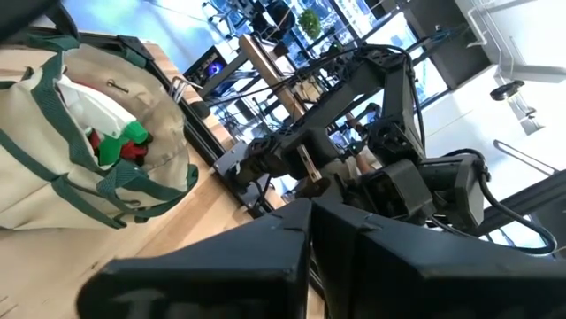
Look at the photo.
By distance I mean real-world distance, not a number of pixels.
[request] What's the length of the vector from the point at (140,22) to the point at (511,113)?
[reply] about 15.9 feet
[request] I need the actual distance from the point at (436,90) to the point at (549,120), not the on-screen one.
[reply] about 4.7 feet
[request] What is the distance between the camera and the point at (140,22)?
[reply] about 8.6 feet
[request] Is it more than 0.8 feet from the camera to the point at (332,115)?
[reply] yes
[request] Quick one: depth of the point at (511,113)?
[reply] about 13.4 feet
